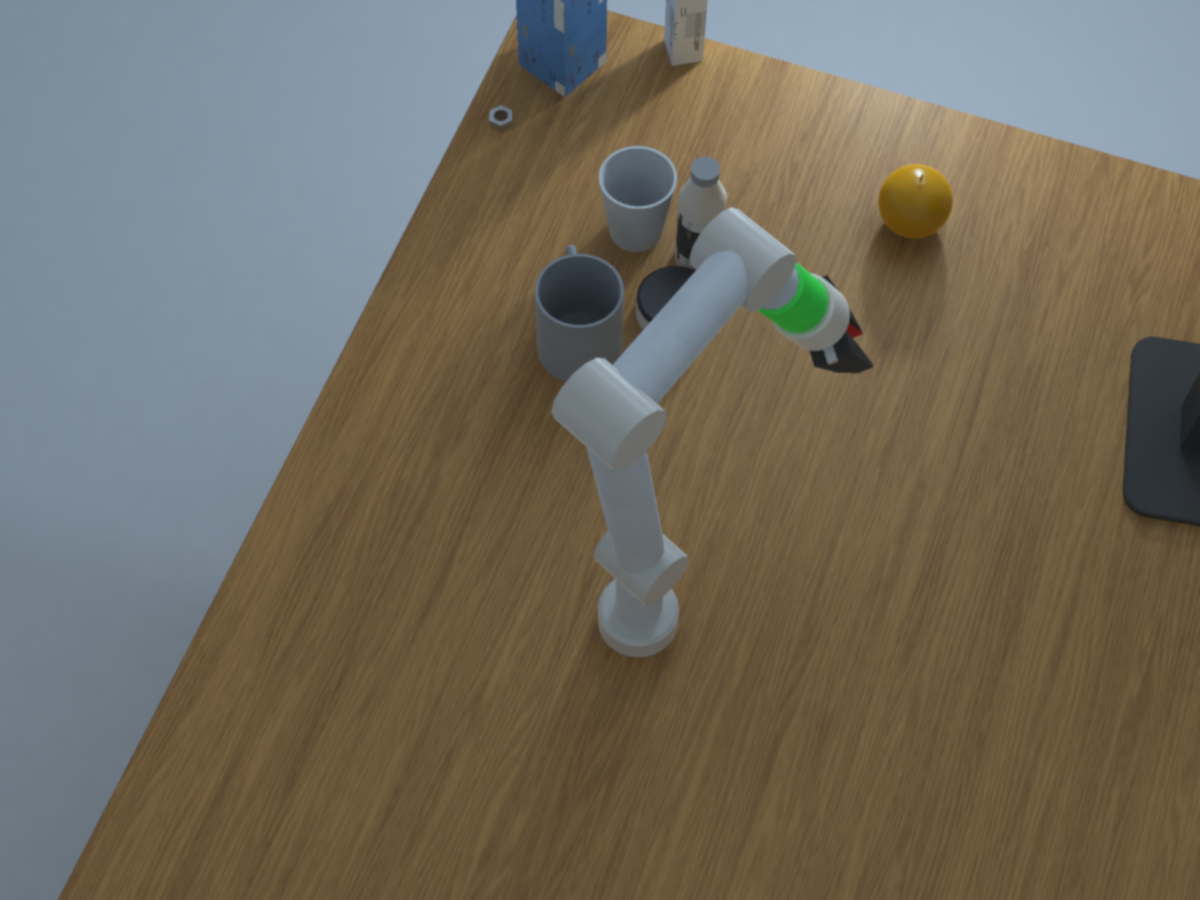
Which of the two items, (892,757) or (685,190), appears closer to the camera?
(892,757)

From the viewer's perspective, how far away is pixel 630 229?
6.725 ft

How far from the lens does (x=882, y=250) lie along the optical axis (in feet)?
6.889

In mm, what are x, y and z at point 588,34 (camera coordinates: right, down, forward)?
(-13, -474, 2153)

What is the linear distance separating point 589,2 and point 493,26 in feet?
3.293

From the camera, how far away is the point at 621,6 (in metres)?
3.104

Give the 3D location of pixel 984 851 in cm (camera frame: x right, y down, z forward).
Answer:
(36.0, 37.6, 176.5)

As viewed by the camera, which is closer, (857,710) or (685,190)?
(857,710)

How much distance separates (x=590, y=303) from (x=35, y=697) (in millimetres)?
1003

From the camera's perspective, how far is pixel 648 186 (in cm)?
208.7

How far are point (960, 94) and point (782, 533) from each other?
1.330 m

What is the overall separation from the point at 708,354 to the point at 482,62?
1179mm

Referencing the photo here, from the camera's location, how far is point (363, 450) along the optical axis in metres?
1.971

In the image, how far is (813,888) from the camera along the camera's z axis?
1.747 meters

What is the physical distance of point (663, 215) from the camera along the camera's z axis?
6.712ft

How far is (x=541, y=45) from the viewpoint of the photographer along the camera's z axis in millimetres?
2159

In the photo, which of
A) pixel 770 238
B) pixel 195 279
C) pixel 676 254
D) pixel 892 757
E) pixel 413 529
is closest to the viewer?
pixel 770 238

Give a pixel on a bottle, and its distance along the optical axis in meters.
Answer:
(698, 206), 1.976 meters

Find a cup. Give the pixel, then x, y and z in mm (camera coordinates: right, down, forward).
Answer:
(637, 187), at (42, -291, 2093)
